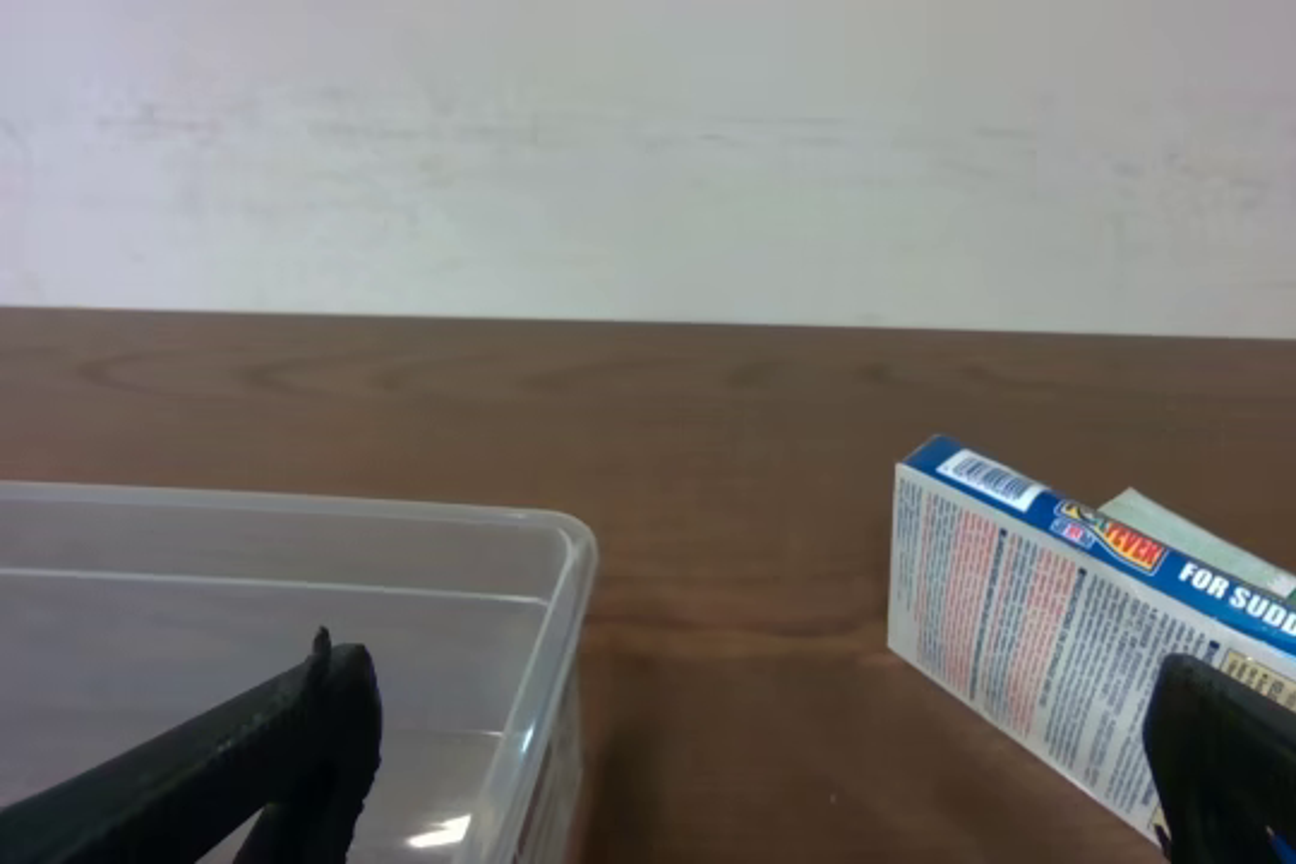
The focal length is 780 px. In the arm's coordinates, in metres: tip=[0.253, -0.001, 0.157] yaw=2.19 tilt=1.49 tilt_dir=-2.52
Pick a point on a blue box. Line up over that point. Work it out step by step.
Blue box: pixel (1153, 637)
Spot straight below the gripper: below the picture
Error right in the picture ≈ 0.111 m
Error up in the picture ≈ 0.100 m
Picture right, in the arm's axes = (cos(yaw), sin(yaw)) = (cos(2.19), sin(2.19)) = (-0.580, 0.814)
Picture up, in the arm's axes = (-sin(yaw), cos(yaw)) = (-0.814, -0.580)
Move = error right · picture right + error up · picture up = 0.111 · (-0.580, 0.814) + 0.100 · (-0.814, -0.580) = (-0.146, 0.032) m
Goal = tip + move = (0.253, -0.001) + (-0.146, 0.032) = (0.107, 0.031) m
Length of the move = √((-0.146)² + 0.032²) = 0.149 m
Lined up before the move (within 0.02 m)? 0.149 ≥ 0.02, so no
